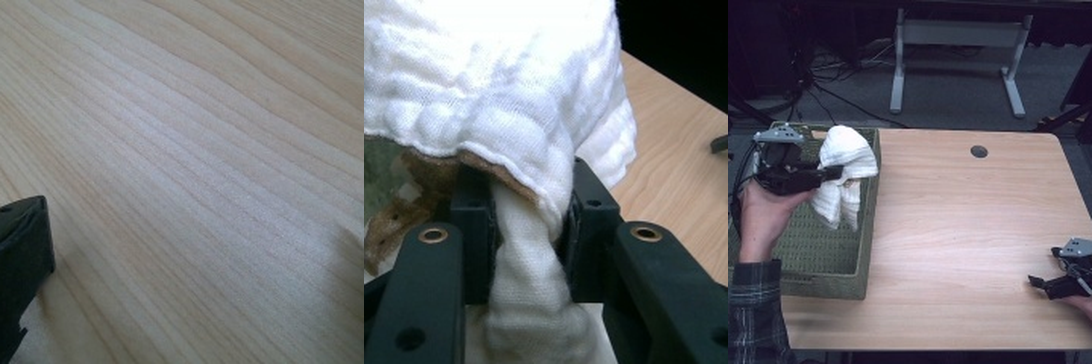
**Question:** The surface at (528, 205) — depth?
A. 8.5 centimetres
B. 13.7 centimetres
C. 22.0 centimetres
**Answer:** A

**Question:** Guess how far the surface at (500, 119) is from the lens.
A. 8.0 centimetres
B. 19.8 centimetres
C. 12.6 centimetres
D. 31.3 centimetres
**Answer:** A

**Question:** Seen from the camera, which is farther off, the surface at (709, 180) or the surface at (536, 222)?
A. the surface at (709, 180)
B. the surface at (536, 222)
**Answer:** A

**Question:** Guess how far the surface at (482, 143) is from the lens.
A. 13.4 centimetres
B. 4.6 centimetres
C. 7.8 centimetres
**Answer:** C

